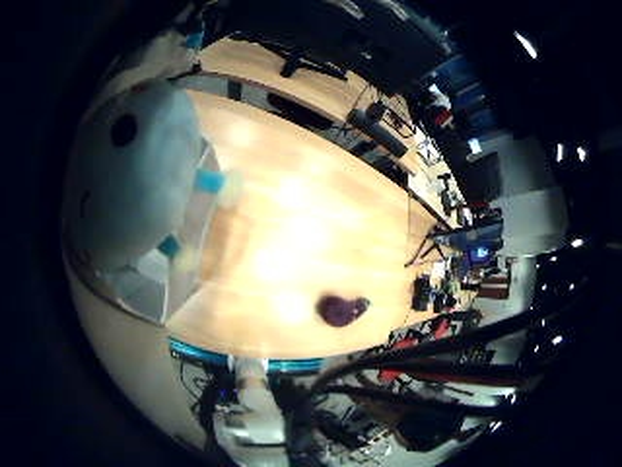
Q1. For this photo, is the spot at pixel <329, 236> or the spot at pixel <333, 312> closer to the camera?
A1. The spot at pixel <333, 312>

Q2. Could you check if the spot at pixel <321, 300> is closer to the camera than 700 mm? Reply YES or NO.
A2. YES

Q3. How much distance separates the camera from the spot at pixel <323, 106>? Roughly is fine.
A3. 446 mm

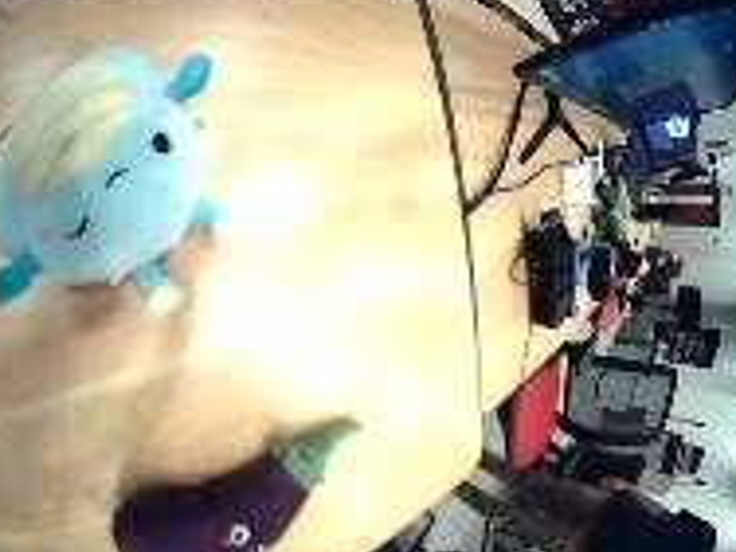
Q4. For this photo, is the spot at pixel <405, 346> or the spot at pixel <448, 17> closer to the camera?
A4. The spot at pixel <405, 346>

Q5. Could you check if the spot at pixel <487, 244> is closer to the camera than 300 mm? Reply YES or NO.
A5. NO

Q6. How much distance separates the camera from the spot at pixel <256, 240>? Roughly is fine.
A6. 204 mm

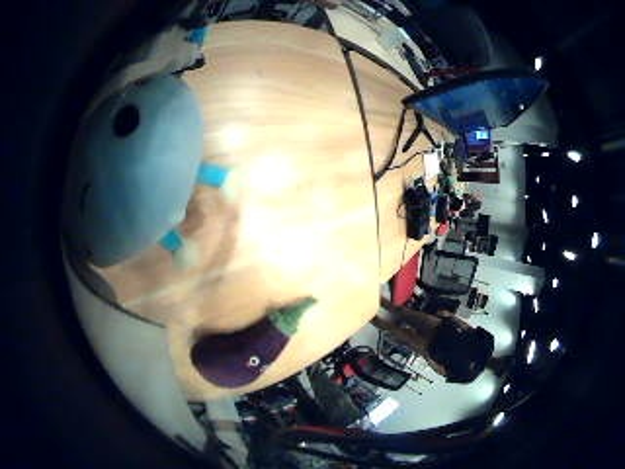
Q7. For this photo, is the spot at pixel <374, 212> or the spot at pixel <225, 163> closer to the camera?
A7. The spot at pixel <225, 163>

Q8. Could you check if the spot at pixel <260, 268> is closer to the camera than 300 mm? Reply YES or NO.
A8. YES

Q9. How much distance separates the camera from the spot at pixel <280, 319>? Roughly is fine.
A9. 167 mm

